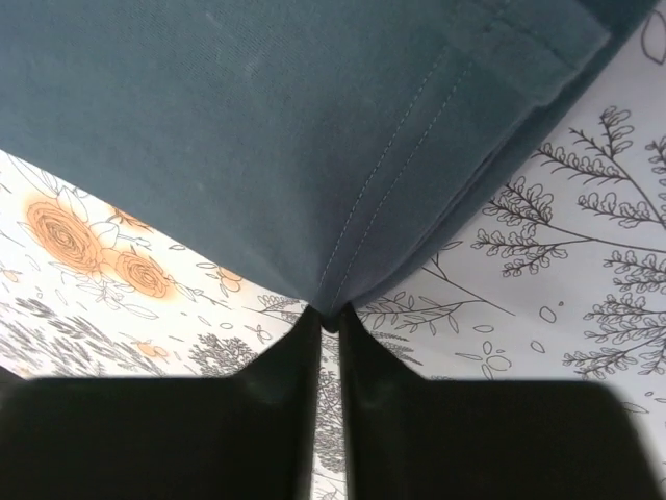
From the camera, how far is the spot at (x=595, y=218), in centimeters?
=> 10.2 cm
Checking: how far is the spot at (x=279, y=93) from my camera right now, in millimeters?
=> 108 mm
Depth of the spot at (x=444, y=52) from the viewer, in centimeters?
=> 8.9 cm
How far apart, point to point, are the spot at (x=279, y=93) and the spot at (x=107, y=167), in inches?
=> 3.1 in
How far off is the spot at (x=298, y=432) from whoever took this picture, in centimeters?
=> 5.1 cm
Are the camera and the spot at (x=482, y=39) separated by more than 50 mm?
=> yes
